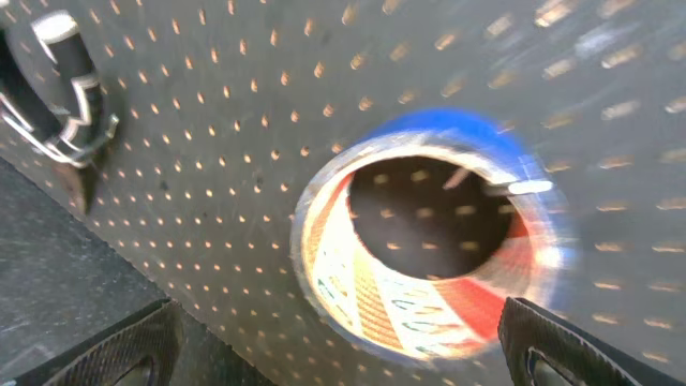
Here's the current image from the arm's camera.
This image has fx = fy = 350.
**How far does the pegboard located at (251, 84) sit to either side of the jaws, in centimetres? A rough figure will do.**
left by 5 centimetres

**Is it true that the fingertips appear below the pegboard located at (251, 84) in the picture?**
yes

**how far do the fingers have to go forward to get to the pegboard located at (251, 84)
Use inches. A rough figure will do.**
approximately 4 inches

